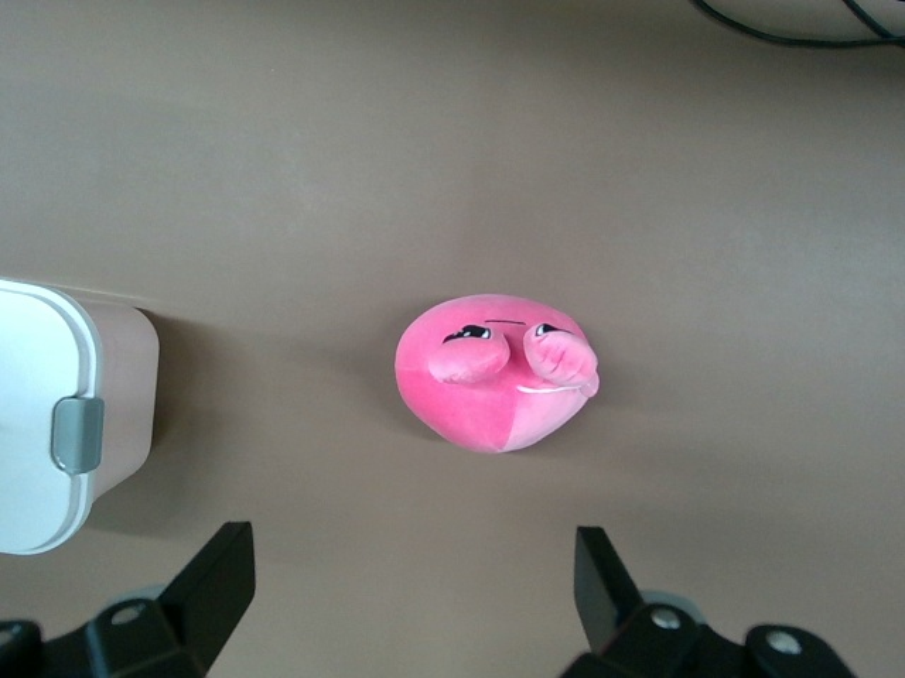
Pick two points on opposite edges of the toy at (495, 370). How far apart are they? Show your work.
Real size ≈ 14.4 cm
Endpoints: (449, 301), (540, 437)
Apparent size = √((540 − 449)² + (437 − 301)²) = 164 px
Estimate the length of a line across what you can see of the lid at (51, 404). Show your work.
Real size ≈ 22.1 cm
Endpoints: (51, 290), (51, 547)
Apparent size = 547 − 290 = 257 px
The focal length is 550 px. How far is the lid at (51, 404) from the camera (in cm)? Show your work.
Depth = focal length × real size ÷ apparent size = 550 × 22.1 ÷ 257 = 47.3 cm
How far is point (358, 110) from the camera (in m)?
0.569
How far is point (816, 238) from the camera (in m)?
0.558
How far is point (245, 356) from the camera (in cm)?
60.1
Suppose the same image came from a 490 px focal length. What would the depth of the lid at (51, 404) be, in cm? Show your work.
Depth = focal length × real size ÷ apparent size = 490 × 22.1 ÷ 257 = 42.1 cm
